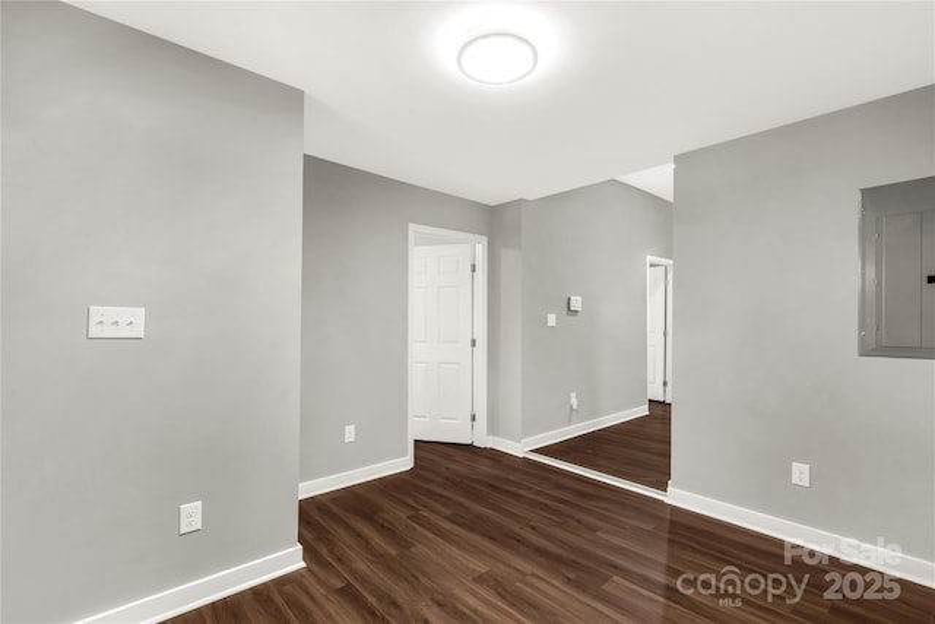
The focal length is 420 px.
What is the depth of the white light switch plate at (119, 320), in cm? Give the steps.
Edges: (87, 320), (145, 322)
Real size ≈ 23.3 cm
Size in the image = √((145 − 87)² + (322 − 320)²) = 58 px
Distance from the camera = focal length × real size ÷ size in the image = 420 × 23.3 ÷ 58 = 168.7 cm
